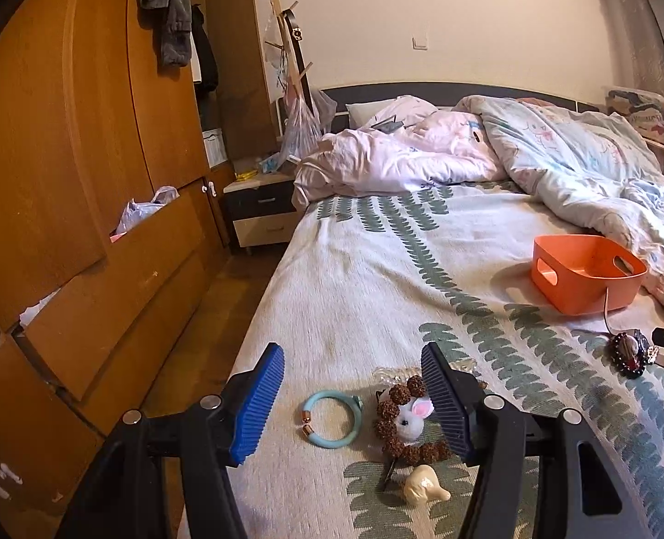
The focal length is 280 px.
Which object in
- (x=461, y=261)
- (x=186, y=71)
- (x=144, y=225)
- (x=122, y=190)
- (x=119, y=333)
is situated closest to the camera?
(x=461, y=261)

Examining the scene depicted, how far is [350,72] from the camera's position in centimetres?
134.8

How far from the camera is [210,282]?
1.40m

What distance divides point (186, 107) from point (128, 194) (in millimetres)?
568

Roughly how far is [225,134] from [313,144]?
77.0cm

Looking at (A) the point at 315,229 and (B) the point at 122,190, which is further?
(B) the point at 122,190

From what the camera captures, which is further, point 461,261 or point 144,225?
point 144,225

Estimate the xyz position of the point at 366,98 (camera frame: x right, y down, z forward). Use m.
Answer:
(0.178, -0.950, 1.359)

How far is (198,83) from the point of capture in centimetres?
114.2

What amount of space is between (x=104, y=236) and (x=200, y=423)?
714mm

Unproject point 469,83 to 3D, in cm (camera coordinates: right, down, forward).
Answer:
(79.2, -110.7, 126.6)

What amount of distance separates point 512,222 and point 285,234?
118.4 centimetres

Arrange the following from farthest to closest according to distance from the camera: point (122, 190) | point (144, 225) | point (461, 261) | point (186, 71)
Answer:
1. point (186, 71)
2. point (122, 190)
3. point (144, 225)
4. point (461, 261)

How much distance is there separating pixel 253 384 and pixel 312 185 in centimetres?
90.5

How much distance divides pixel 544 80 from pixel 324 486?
2.19 m

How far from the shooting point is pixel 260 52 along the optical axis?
1211mm

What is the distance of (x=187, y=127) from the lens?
113.4 centimetres

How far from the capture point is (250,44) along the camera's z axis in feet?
3.91

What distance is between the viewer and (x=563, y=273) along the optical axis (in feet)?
0.89

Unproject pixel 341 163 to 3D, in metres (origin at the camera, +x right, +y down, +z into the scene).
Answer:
(0.026, -0.334, 0.853)

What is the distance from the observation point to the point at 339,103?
137.2cm

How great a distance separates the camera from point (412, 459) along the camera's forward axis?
0.636 ft

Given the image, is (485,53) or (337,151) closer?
(337,151)
